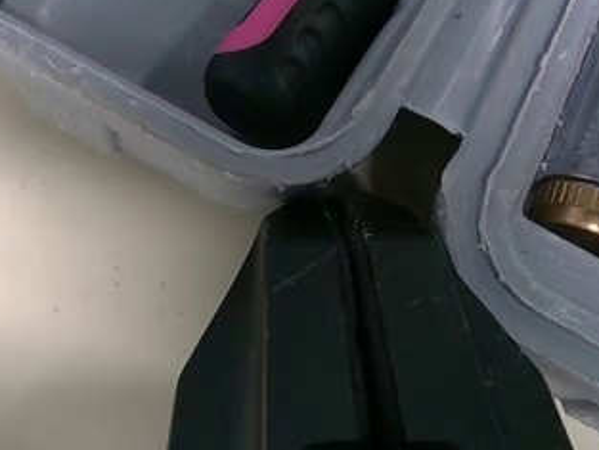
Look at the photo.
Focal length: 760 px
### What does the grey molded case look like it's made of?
Plastic

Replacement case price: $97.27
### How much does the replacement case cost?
$97.27

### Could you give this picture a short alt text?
Dark gripper at the edge of a grey molded case

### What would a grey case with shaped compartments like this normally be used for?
Storing and carrying items

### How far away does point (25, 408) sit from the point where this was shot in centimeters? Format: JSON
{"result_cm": 9.5}

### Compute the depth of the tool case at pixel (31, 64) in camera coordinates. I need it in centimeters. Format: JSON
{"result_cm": 8.5}

